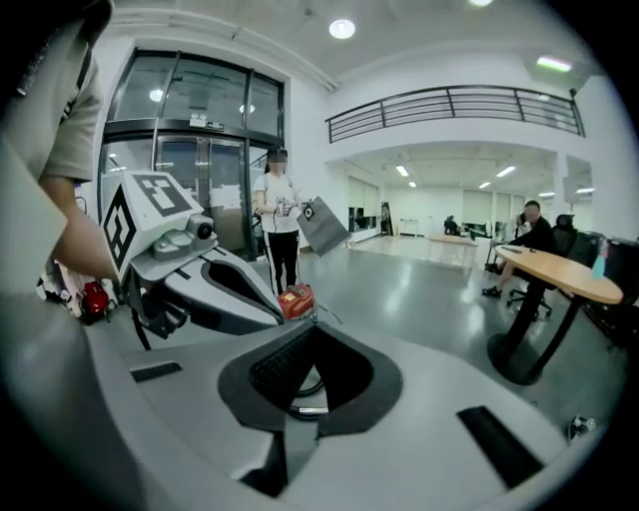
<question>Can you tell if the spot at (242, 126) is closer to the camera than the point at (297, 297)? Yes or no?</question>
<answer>No</answer>
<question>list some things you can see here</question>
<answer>table, people, glass doors, railing, ceiling lights, marker block</answer>
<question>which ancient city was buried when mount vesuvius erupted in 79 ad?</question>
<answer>pompeii was buried by that eruption, along with nearby towns like herculaneum.</answer>
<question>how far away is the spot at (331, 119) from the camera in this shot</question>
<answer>3.48 metres from the camera.</answer>
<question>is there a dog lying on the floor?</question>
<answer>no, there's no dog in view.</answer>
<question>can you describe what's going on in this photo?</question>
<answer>it's a fisheye view of a bright indoor space with white walls, a shiny grey floor and a railed balcony up high. one person stands near big glass doors with a grey panel beside them, while another sits by a wooden-topped table on the right. grey and black gripper-like equipment fills the front, with a black and white patterned marker block on the left.</answer>
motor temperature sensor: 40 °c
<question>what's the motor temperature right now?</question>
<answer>40 °c</answer>
